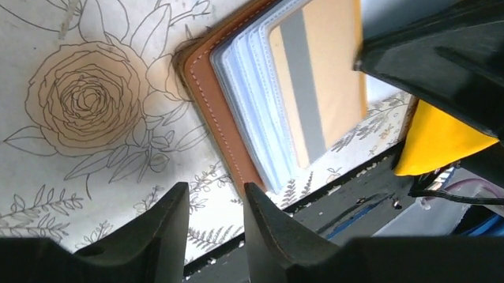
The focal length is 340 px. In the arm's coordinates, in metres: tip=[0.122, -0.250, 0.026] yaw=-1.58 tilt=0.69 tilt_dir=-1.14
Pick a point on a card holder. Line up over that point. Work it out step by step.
Card holder: at (216, 107)
Where the gripper would land: (198, 167)
Offset right in the picture ≈ 0.006 m
Offset up in the picture ≈ 0.033 m
Picture right, in the arm's axes = (cos(yaw), sin(yaw)) = (cos(-1.58), sin(-1.58)) = (-0.009, -1.000)
Picture up, in the arm's axes = (-sin(yaw), cos(yaw)) = (1.000, -0.009)
Move = offset right · picture right + offset up · picture up = 0.006 · (-0.009, -1.000) + 0.033 · (1.000, -0.009) = (0.033, -0.006) m
Goal = tip + move = (0.122, -0.250) + (0.033, -0.006) = (0.155, -0.256) m
Length of the move = √(0.033² + (-0.006)²) = 0.034 m
Already lined up (within 0.02 m)? 0.034 ≥ 0.02, so no
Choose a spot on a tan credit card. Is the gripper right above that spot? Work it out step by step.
Tan credit card: at (324, 67)
Where the gripper would land: (198, 167)
Offset right in the picture ≈ 0.063 m
Offset up in the picture ≈ 0.039 m
Picture right, in the arm's axes = (cos(yaw), sin(yaw)) = (cos(-1.58), sin(-1.58)) = (-0.009, -1.000)
Picture up, in the arm's axes = (-sin(yaw), cos(yaw)) = (1.000, -0.009)
Move = offset right · picture right + offset up · picture up = 0.063 · (-0.009, -1.000) + 0.039 · (1.000, -0.009) = (0.038, -0.063) m
Goal = tip + move = (0.122, -0.250) + (0.038, -0.063) = (0.160, -0.313) m
Length of the move = √(0.038² + (-0.063)²) = 0.074 m
Lined up (within 0.02 m)? 0.074 ≥ 0.02, so no
